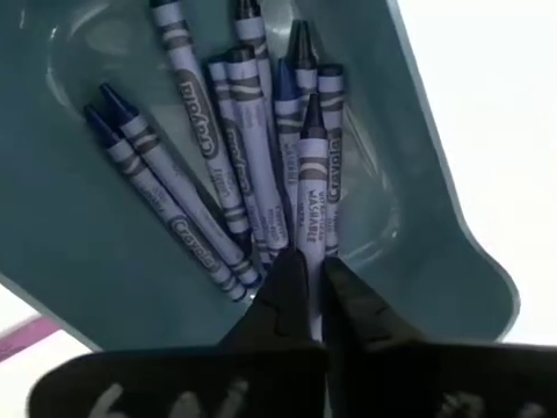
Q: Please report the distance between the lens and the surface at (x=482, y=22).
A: 11.8 centimetres
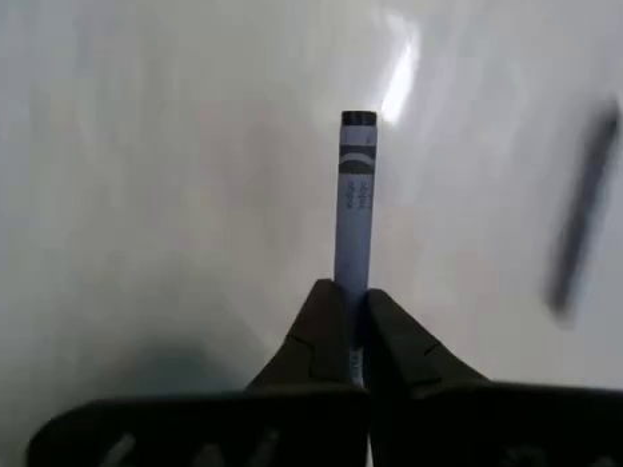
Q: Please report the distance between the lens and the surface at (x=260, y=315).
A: 16.4 centimetres
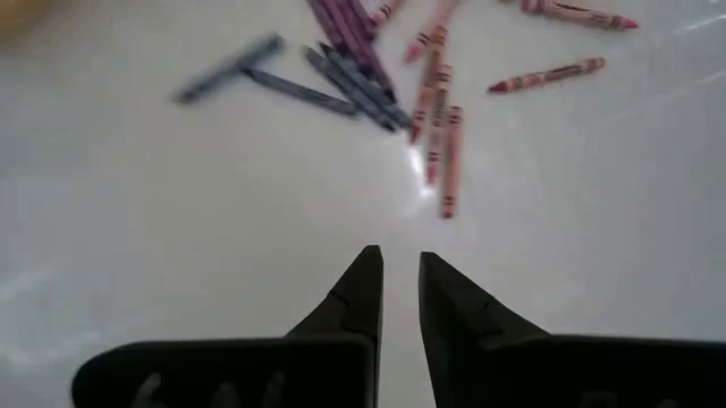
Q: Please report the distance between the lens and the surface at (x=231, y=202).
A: 26.9 centimetres
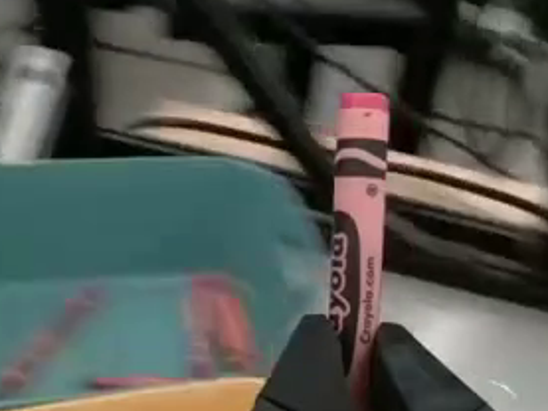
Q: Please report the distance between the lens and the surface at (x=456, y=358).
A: 38.2 centimetres
